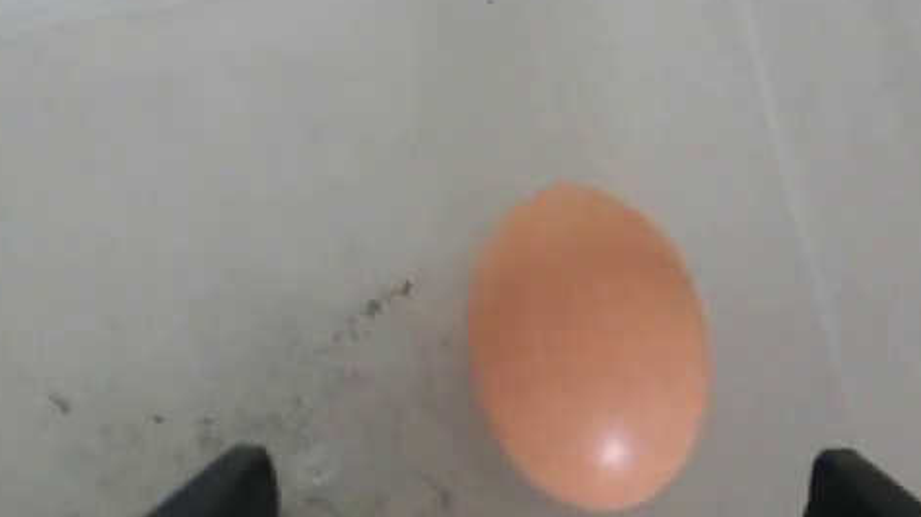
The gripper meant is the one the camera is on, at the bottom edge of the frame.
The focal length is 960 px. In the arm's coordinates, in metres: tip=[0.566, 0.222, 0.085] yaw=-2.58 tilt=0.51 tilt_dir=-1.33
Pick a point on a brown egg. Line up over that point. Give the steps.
Brown egg: pixel (589, 348)
Spot straight below the gripper: (481, 461)
Error right in the image ≈ 0.011 m
Error up in the image ≈ 0.021 m
Image right, in the arm's axes = (cos(yaw), sin(yaw)) = (cos(-2.58), sin(-2.58)) = (-0.846, -0.533)
Image up, in the arm's axes = (-sin(yaw), cos(yaw)) = (0.533, -0.846)
Move = error right × image right + error up × image up = 0.011 × (-0.846, -0.533) + 0.021 × (0.533, -0.846) = (0.002, -0.024) m
New position = tip + move = (0.566, 0.222) + (0.002, -0.024) = (0.568, 0.198) m
Length of the move = √(0.002² + (-0.024)²) = 0.024 m
Lined up to begin with (within 0.02 m)? 0.024 ≥ 0.02, so no
